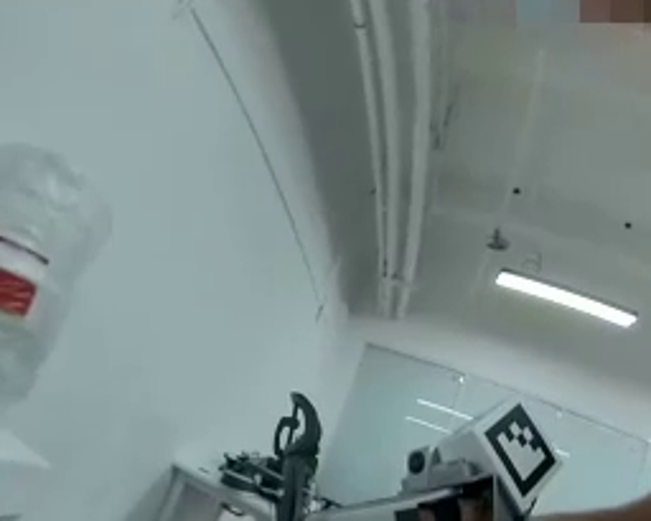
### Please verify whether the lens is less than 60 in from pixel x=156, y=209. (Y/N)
Y

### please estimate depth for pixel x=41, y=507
Approximately 65.7 cm.

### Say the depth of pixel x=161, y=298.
Close to 110.4 cm.

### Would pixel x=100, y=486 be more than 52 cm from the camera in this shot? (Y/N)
Y

